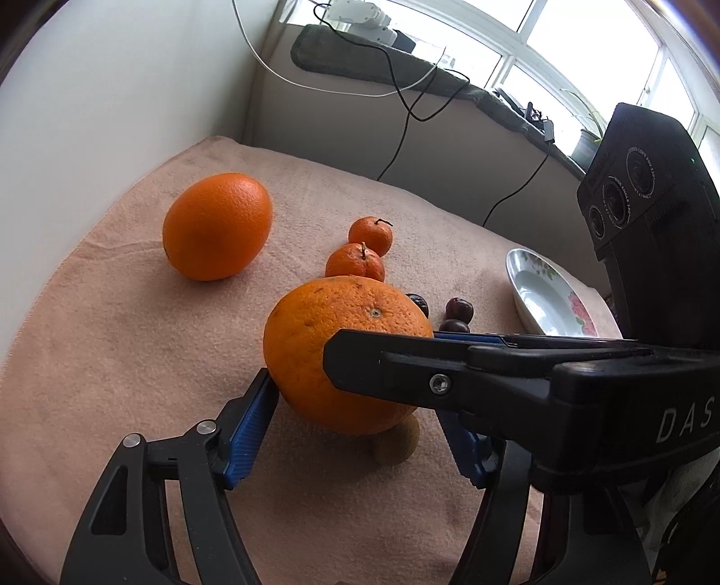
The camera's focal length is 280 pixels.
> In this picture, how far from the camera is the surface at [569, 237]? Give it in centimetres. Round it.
The surface at [569, 237] sits about 52 centimetres away.
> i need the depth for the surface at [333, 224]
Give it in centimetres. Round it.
24 centimetres or so.
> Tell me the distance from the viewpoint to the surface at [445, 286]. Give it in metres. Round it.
It's roughly 0.24 metres from the lens.
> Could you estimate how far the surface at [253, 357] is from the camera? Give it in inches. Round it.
About 6 inches from the camera.
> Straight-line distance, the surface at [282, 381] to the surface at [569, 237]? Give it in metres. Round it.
roughly 0.73 metres
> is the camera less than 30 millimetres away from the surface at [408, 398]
no
